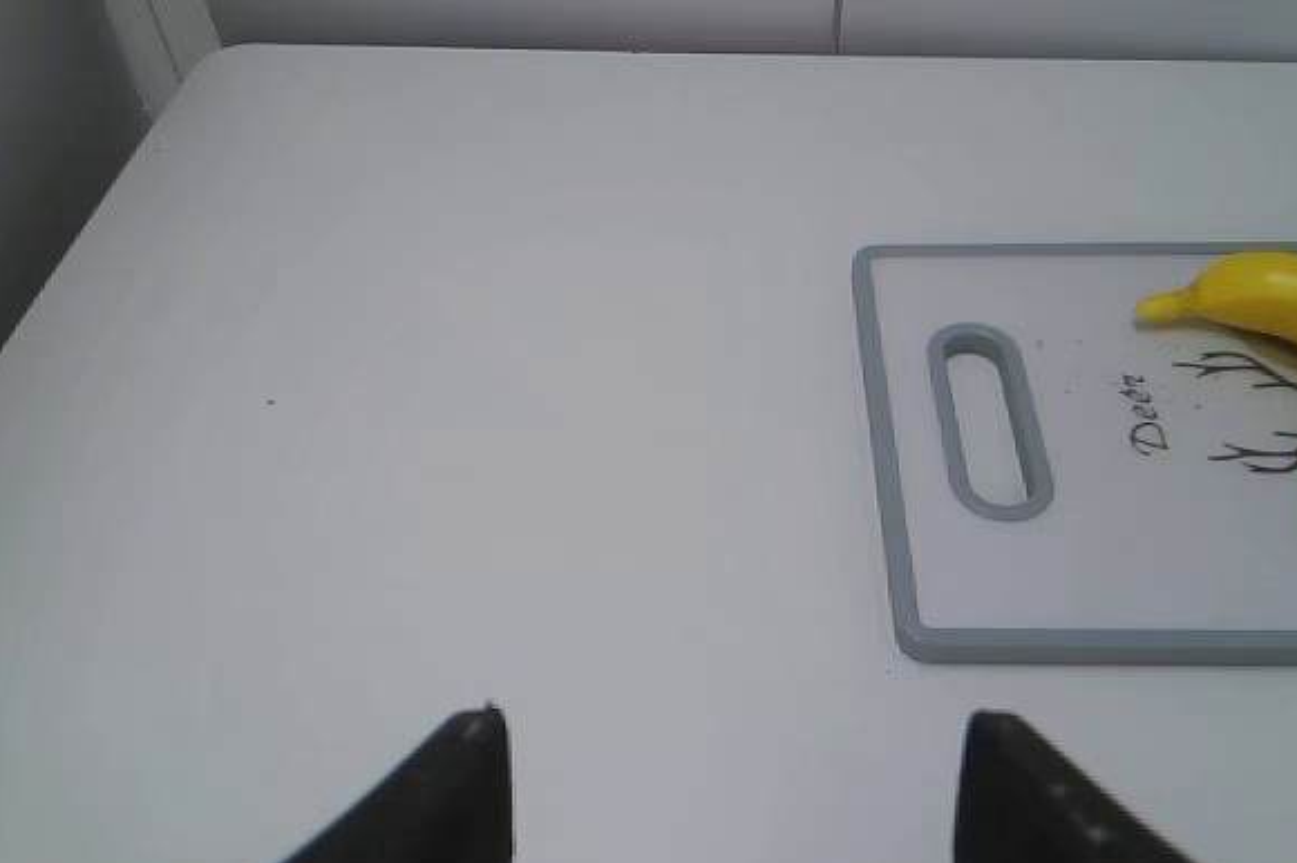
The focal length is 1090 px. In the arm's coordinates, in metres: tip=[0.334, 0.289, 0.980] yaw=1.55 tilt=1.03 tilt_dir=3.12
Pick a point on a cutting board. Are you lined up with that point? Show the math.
Cutting board: pixel (1105, 490)
Going straight down, the gripper lands: below the picture
Offset right in the picture ≈ 0.152 m
Offset up in the picture ≈ 0.224 m
Picture right, in the arm's axes = (cos(yaw), sin(yaw)) = (cos(1.55), sin(1.55)) = (0.021, 1.000)
Picture up, in the arm's axes = (-sin(yaw), cos(yaw)) = (-1.000, 0.021)
Move = offset right * picture right + offset up * picture up = 0.152 * (0.021, 1.000) + 0.224 * (-1.000, 0.021) = (-0.221, 0.157) m
New position = tip + move = (0.334, 0.289) + (-0.221, 0.157) = (0.113, 0.446) m
Length of the move = sqrt((-0.221)^2 + 0.157^2) = 0.271 m
Lined up (within 0.02 m)? 0.271 >= 0.02, so no
